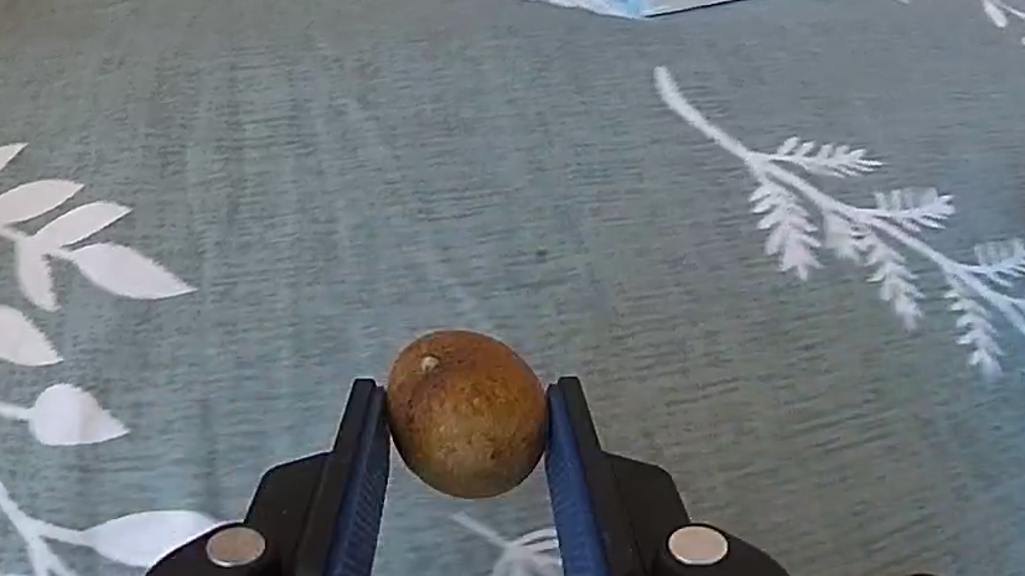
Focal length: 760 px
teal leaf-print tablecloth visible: Yes.
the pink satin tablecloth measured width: Not found.
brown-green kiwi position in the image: (465, 427)
